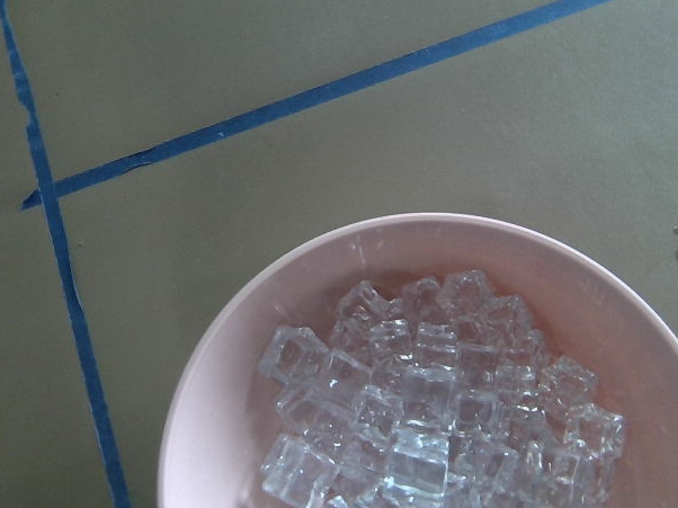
As far as I can tell, the ice at column 426, row 418 is 237 millimeters from the camera.
From the lens, the spot at column 179, row 79 is about 316 millimeters away.
Of the spot at column 328, row 235 and the spot at column 5, row 206, the lower depth value goes to the spot at column 328, row 235.
Looking through the camera, the spot at column 256, row 47 is about 310 millimeters away.
Seen from the camera, the spot at column 119, row 400 lies at a depth of 308 millimeters.
